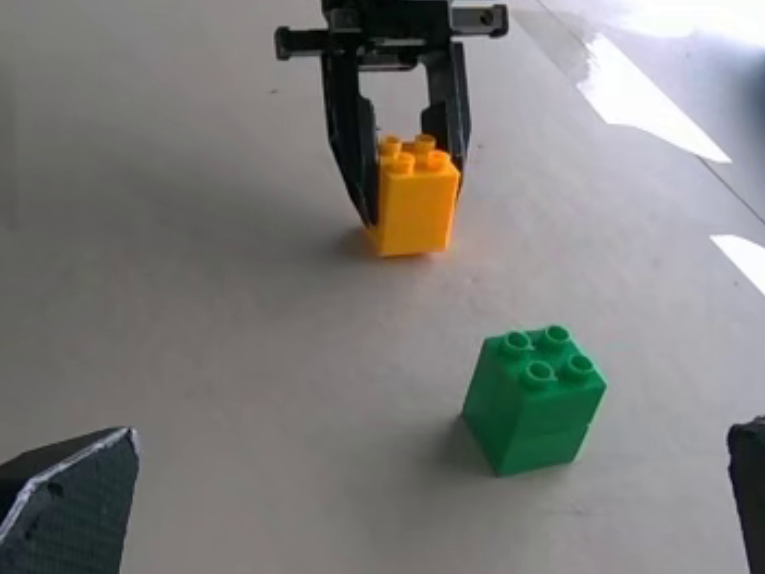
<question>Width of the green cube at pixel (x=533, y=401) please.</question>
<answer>5 cm</answer>
